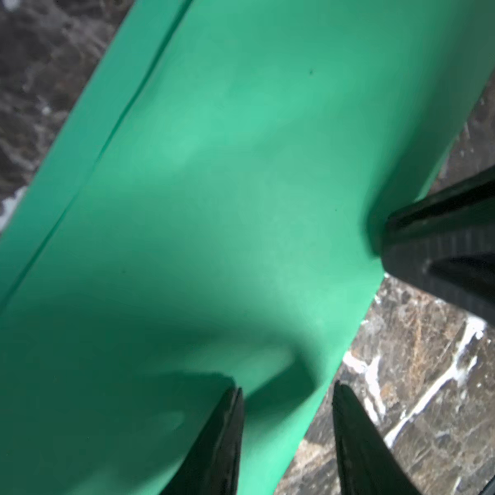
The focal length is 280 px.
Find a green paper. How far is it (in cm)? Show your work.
Location: (181, 269)
Edges: (45, 161), (359, 324)
Apparent size = √((359 − 45)² + (324 − 161)²) = 354 px
Real size ≈ 10.9 cm
Distance from the camera = focal length × real size / apparent size = 280 × 10.9 / 354 = 8.6 cm
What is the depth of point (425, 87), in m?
0.102
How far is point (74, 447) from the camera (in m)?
0.078
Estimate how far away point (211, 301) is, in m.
0.085
